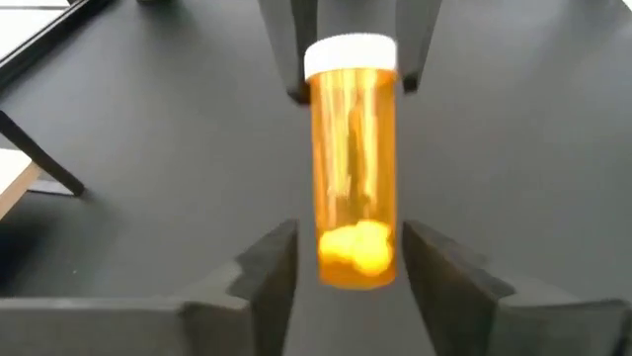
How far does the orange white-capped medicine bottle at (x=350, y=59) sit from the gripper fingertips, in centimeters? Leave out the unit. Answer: 5.8
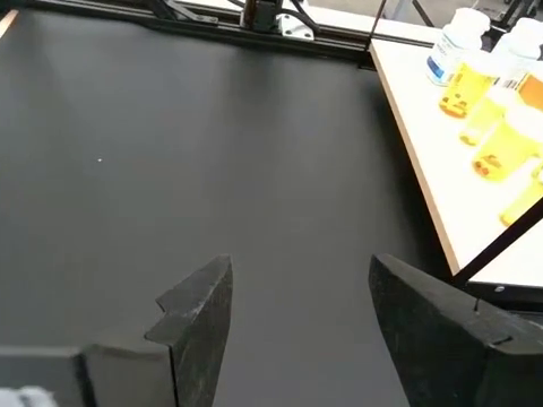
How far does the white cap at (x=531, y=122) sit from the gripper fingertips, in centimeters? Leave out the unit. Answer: 34.0
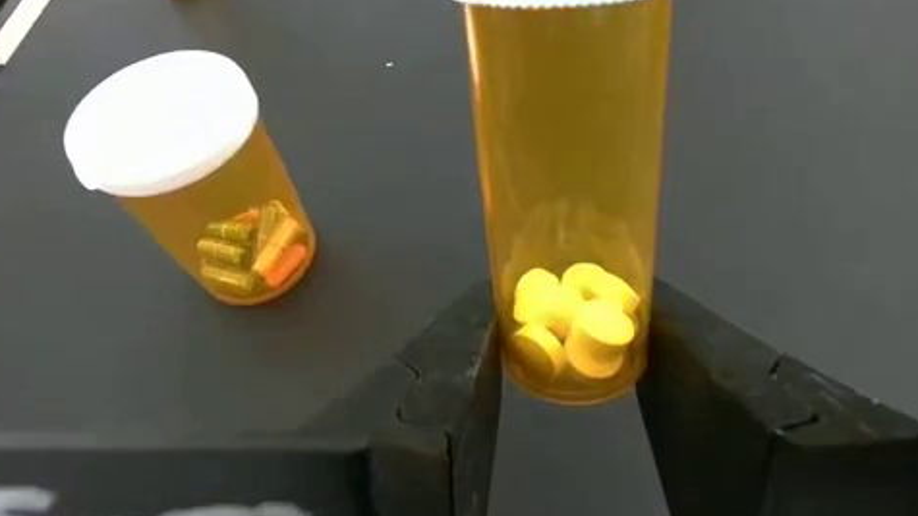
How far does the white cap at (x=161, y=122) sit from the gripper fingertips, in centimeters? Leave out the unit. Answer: 11.0
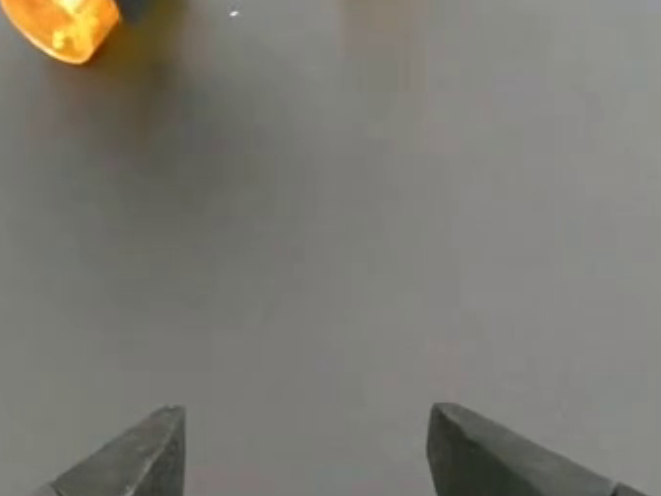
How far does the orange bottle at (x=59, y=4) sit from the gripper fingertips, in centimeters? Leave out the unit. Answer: 18.9
